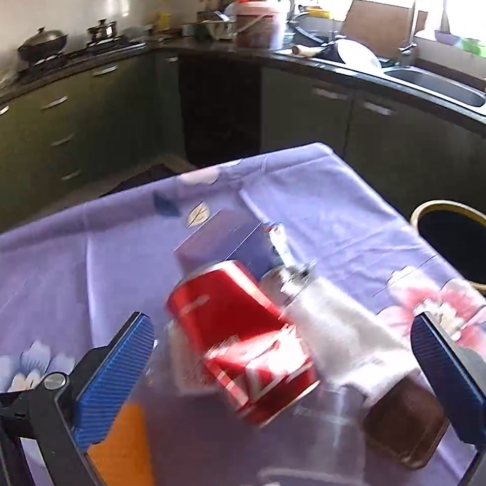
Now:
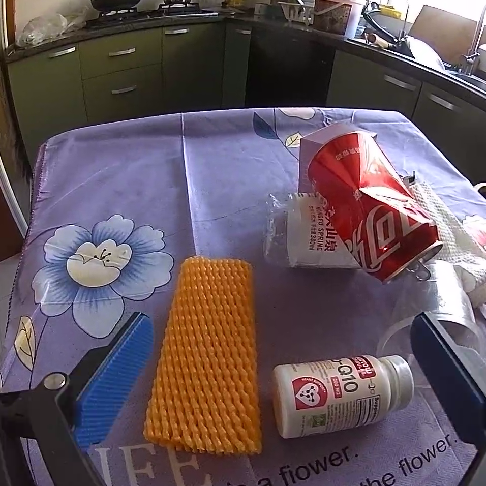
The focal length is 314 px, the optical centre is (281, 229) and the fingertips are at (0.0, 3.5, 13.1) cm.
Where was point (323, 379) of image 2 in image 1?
out of view
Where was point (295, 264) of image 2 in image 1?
[181, 394]
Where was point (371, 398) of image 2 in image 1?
out of view
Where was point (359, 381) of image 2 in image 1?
out of view
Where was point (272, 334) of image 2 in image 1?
[168, 467]
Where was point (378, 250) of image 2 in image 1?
[236, 410]
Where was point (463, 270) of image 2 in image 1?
[357, 389]
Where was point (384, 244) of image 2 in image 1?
[235, 405]
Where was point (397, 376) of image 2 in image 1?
out of view
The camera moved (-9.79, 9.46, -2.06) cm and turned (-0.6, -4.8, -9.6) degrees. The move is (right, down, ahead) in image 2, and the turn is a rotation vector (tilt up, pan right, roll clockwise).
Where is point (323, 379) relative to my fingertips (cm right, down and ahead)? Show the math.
Same point in image 1: out of view, so can't triangulate
Estimated depth ≈ 16.2 cm
Right of the camera ≈ 2.4 cm
Down from the camera ≈ 8.5 cm
From the fingertips = (right, down, depth) - fingertips = (2.4, 8.5, 16.2) - (0.0, 3.5, 13.1) = (2.4, 5.0, 3.1) cm
Between the fingers? no
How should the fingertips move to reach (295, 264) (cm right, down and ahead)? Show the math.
Same point in image 1: (181, 394)
Lens distortion: too large to triangulate
Estimated depth ≈ 25.4 cm
Right of the camera = (x - centre x) · depth / focal length = (295 - 281) · 25.4 / 314 = 1.1 cm
Down from the camera = (y - centre y) · depth / focal length = (264 - 229) · 25.4 / 314 = 2.8 cm
From the fingertips = (right, down, depth) - fingertips = (1.1, 2.8, 25.4) - (0.0, 3.5, 13.1) = (1.1, -0.7, 12.3) cm
Between the fingers? no
